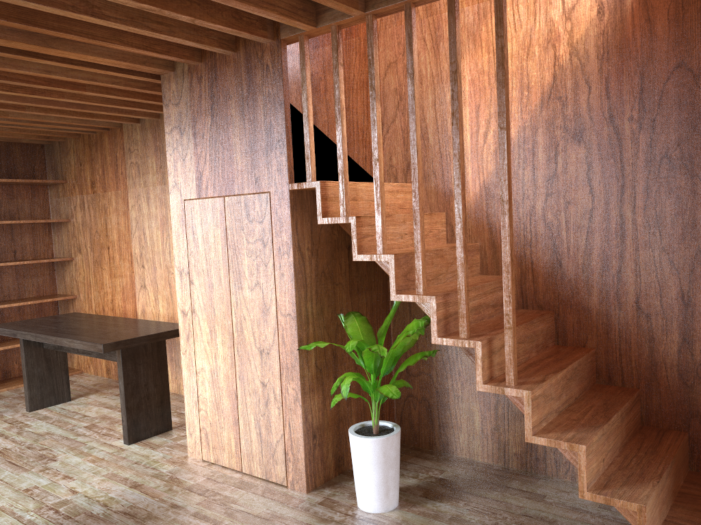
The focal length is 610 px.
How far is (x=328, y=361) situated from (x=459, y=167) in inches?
52.8

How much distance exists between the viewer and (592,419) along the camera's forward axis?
2.50 meters

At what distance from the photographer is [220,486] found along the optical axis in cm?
327

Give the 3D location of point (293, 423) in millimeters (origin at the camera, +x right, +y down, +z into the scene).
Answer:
(-347, 817, 3143)

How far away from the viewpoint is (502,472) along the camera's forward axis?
3.28 meters

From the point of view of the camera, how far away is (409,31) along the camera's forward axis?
2555 mm

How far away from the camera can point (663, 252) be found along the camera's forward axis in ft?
9.08

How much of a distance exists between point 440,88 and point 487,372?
1680 mm

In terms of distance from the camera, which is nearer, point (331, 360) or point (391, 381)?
point (391, 381)

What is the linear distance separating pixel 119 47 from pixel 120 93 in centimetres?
119

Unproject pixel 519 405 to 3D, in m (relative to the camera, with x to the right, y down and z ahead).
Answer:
(0.72, 0.63, 2.75)

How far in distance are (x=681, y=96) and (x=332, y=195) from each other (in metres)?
1.63

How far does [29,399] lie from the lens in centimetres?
481

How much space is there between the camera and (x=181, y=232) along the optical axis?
3.57 metres

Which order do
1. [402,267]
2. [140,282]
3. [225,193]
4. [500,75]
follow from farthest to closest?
[140,282], [225,193], [402,267], [500,75]

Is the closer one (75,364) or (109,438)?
(109,438)

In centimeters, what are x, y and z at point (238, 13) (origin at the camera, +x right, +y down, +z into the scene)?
(-56, -117, 280)

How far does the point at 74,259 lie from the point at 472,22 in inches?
179

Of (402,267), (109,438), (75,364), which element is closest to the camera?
(402,267)

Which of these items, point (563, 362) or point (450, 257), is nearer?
point (563, 362)

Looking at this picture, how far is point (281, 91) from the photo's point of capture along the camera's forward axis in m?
2.99

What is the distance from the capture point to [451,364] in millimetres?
3495

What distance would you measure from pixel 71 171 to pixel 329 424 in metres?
4.09
